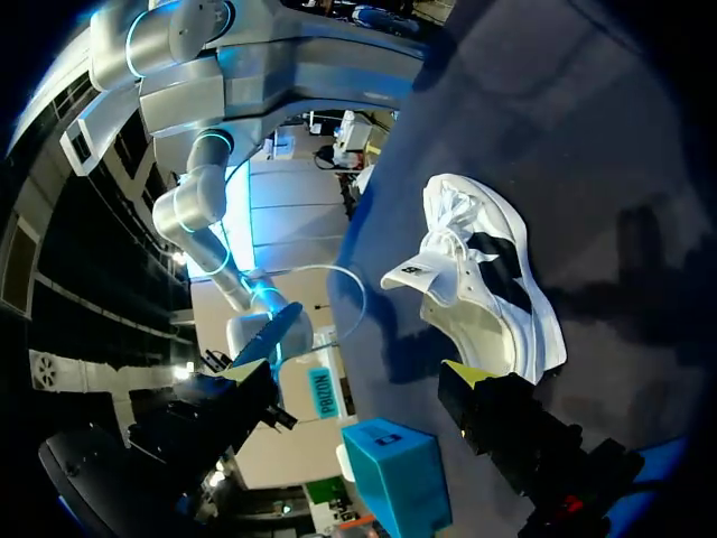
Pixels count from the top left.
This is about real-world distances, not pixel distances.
What's the spatial distance between pixel (211, 132) and pixel (281, 128)?
=> 2.35 m
In this picture, how far from the camera is pixel (281, 128)?
=> 2.33 m
Would you say pixel (482, 121) is behind pixel (292, 84), depth-wise, from the camera's view?
=> no
Which one is closer to the lens, pixel (211, 132) or pixel (254, 197), in this image?
=> pixel (211, 132)
What's the straight distance from pixel (170, 280) over to pixel (292, 84)?
=> 6.84 m
From pixel (254, 197), how far is pixel (482, 121)?
=> 2.64 m
